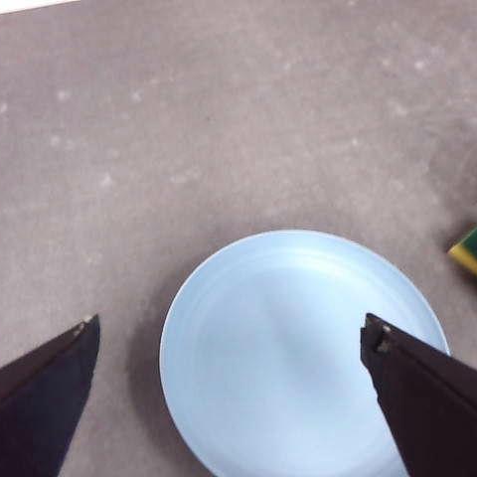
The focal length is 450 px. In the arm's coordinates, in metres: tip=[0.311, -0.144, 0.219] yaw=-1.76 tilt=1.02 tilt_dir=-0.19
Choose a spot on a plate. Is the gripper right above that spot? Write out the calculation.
Plate: at (299, 349)
Going straight down, the gripper lands at: (233, 469)
Offset right in the picture ≈ 0.050 m
Offset up in the picture ≈ 0.082 m
Picture right, in the arm's axes = (cos(yaw), sin(yaw)) = (cos(-1.76), sin(-1.76)) = (-0.188, -0.982)
Picture up, in the arm's axes = (-sin(yaw), cos(yaw)) = (0.982, -0.188)
Move = offset right × picture right + offset up × picture up = 0.050 × (-0.188, -0.982) + 0.082 × (0.982, -0.188) = (0.071, -0.065) m
Target = tip + move = (0.311, -0.144) + (0.071, -0.065) = (0.382, -0.209) m
Length of the move = √(0.071² + (-0.065)²) = 0.096 m
Lined up (within 0.02 m)? 0.096 ≥ 0.02, so no
